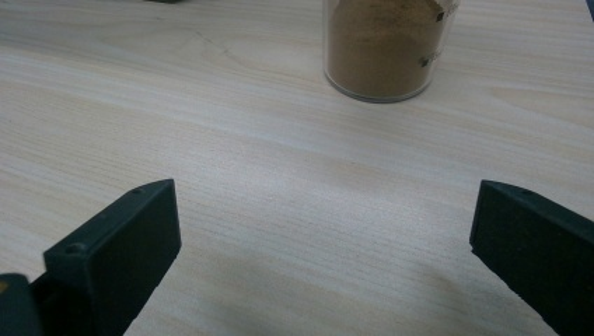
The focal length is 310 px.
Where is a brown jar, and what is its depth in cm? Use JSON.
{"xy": [385, 48], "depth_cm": 19.4}
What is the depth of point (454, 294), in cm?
14.3
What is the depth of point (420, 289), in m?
0.145
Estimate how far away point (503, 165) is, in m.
0.185
